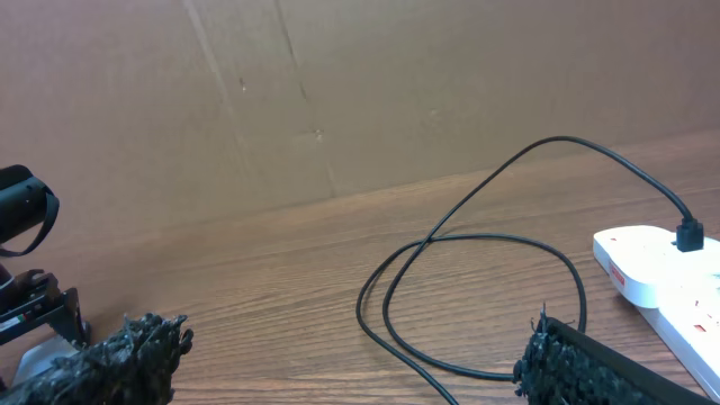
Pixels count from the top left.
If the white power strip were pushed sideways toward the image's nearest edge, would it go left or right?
right
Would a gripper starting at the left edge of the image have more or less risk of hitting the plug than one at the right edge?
less
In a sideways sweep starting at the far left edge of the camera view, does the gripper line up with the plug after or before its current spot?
after
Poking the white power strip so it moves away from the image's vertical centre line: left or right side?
left
